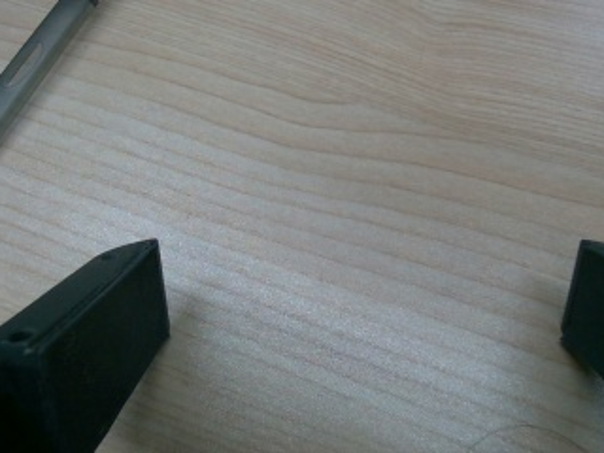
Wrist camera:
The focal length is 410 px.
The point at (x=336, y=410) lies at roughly 91 millimeters from the camera.
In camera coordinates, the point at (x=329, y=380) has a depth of 94 millimeters.
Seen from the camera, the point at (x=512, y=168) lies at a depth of 114 millimeters.
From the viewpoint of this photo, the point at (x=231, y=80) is 134 millimeters away.
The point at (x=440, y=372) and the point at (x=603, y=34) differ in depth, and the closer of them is the point at (x=440, y=372).
